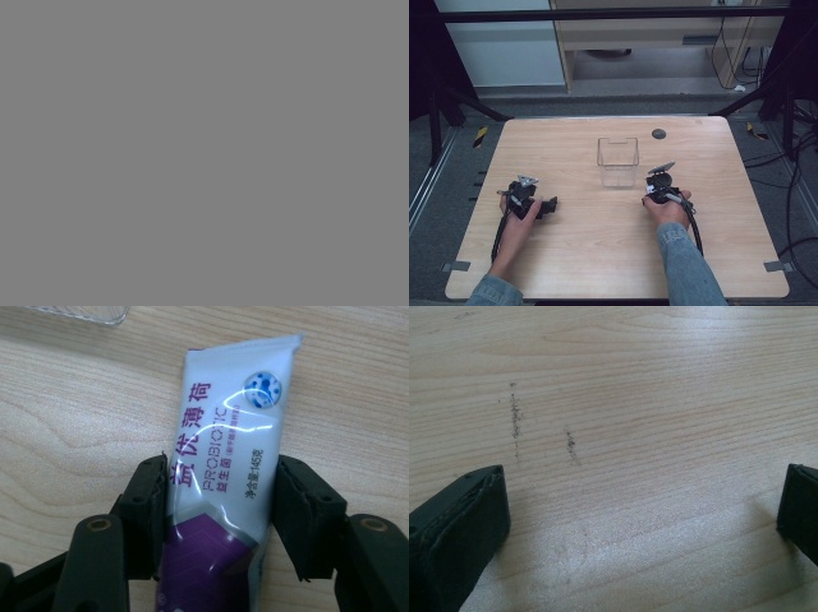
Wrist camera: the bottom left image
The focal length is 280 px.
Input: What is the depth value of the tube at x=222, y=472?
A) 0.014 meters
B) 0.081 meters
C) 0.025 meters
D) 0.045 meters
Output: B)
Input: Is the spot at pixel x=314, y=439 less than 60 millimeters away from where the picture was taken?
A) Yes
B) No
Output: B)
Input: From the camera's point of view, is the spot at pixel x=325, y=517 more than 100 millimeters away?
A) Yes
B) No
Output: B)
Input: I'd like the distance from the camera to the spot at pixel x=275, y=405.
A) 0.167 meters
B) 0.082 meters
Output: B)
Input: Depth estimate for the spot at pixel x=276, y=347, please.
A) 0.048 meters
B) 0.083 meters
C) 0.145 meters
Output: B)
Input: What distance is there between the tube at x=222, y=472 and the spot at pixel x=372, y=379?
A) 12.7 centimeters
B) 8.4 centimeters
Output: B)
